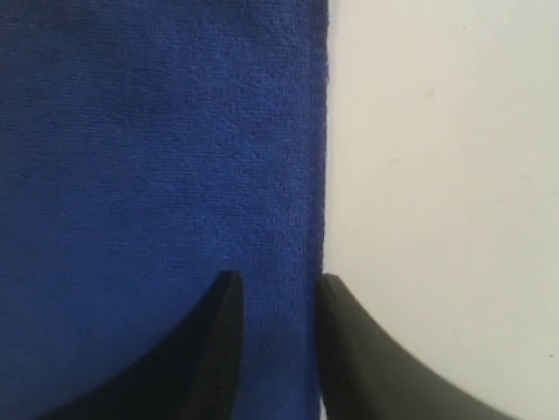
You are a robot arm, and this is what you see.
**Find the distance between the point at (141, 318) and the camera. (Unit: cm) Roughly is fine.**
14 cm.

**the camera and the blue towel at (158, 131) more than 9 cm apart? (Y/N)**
Y.

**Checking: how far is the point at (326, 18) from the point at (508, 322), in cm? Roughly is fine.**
12 cm.

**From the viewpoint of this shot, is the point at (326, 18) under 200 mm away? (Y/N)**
Y.

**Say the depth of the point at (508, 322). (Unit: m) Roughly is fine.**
0.15 m.

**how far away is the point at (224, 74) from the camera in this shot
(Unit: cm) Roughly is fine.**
14 cm.

